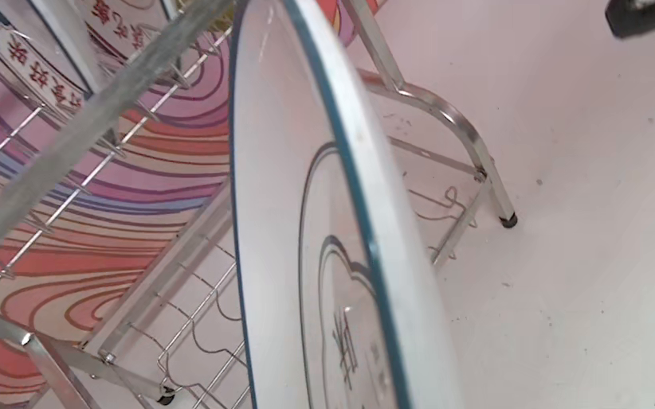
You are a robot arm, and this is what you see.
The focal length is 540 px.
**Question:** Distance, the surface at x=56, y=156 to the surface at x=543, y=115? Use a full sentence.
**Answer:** As the crow flies, the surface at x=56, y=156 to the surface at x=543, y=115 is 0.460 m.

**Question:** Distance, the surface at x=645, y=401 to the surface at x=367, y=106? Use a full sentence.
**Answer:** As the crow flies, the surface at x=645, y=401 to the surface at x=367, y=106 is 0.386 m.

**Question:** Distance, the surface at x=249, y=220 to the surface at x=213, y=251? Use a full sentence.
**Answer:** As the crow flies, the surface at x=249, y=220 to the surface at x=213, y=251 is 0.490 m.

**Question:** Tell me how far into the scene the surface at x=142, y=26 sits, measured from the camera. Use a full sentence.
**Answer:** In this image, the depth of the surface at x=142, y=26 is roughly 0.377 m.

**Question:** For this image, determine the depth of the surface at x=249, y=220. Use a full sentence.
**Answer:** Relative to the camera, the surface at x=249, y=220 sits at a depth of 0.213 m.

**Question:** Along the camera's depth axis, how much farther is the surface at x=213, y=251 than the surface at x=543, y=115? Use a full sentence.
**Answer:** Compared with the surface at x=543, y=115, the surface at x=213, y=251 is farther from the lens by 0.142 m.

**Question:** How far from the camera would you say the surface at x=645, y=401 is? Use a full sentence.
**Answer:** The camera is separated from the surface at x=645, y=401 by 0.351 m.

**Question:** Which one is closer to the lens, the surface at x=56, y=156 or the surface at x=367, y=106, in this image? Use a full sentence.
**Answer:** From the camera's viewpoint, the closer of the surface at x=56, y=156 and the surface at x=367, y=106 is the surface at x=367, y=106.

